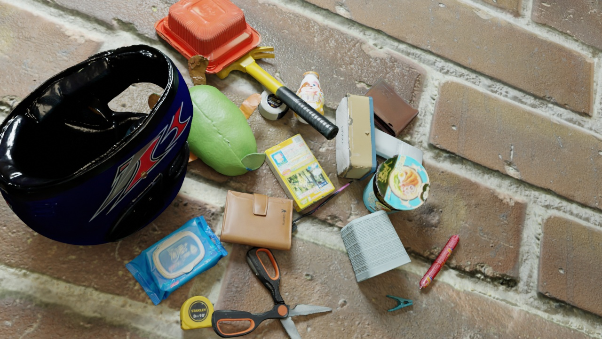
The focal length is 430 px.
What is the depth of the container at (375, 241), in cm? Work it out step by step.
Edge pixels: (362, 216), (385, 272)
True size ~ 11.7 cm
Size in the image = sqrt((385 - 362)**2 + (272 - 216)**2) = 61 px
Depth = focal length * true size / size in the image = 430 * 11.7 / 61 = 82.5 cm
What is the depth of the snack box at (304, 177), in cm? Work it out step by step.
Edge pixels: (280, 142), (317, 201)
True size ~ 14.1 cm
Size in the image = sqrt((317 - 280)**2 + (201 - 142)**2) = 70 px
Depth = focal length * true size / size in the image = 430 * 14.1 / 70 = 86.6 cm
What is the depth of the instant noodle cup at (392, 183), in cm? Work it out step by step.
Edge pixels: (363, 190), (429, 190)
True size ~ 13.3 cm
Size in the image = 429 - 363 = 66 px
Depth = focal length * true size / size in the image = 430 * 13.3 / 66 = 86.7 cm
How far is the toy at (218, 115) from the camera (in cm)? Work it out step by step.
Edge pixels: (205, 58), (205, 163)
True size ~ 20.4 cm
Size in the image = 163 - 58 = 105 px
Depth = focal length * true size / size in the image = 430 * 20.4 / 105 = 83.5 cm
